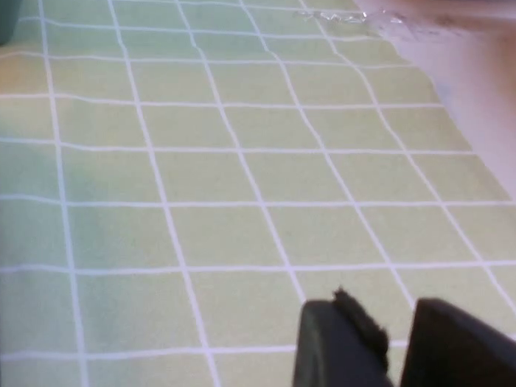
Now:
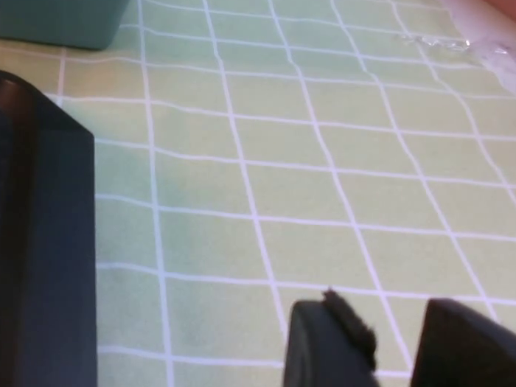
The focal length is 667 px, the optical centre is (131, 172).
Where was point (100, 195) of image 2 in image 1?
[4, 196]
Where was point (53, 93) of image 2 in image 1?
out of view
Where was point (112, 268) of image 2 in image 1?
[20, 271]
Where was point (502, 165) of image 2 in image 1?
[400, 132]
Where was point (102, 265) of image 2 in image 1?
[8, 268]
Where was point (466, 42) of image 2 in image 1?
[363, 14]
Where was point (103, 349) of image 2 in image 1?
[12, 356]
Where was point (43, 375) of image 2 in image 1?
out of view
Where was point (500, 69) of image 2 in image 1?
[395, 39]
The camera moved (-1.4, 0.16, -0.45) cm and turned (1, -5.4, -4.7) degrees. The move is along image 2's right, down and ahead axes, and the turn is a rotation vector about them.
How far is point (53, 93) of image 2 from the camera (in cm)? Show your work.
In image 1: out of view, so can't triangulate
Depth by eye ≈ 34.5 cm
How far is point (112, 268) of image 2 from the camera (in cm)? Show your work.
In image 1: (20, 271)
Lens distortion: small
Corrected for the turn = (20, 271) rotated by (-1, 5.4, 4.7) degrees = (75, 275)
Parallax in x = 75 - 112 = -37 px
Pixels from centre = 75 - 131 = -56 px
Depth = (focal length × move right - pixels from centre × move ahead) / parallax = (667 × (-1.4) - (-56) × (-0.45)) / (-37) = (-933.8 - 25.2) / (-37) = -959 / (-37) = 25.9 cm
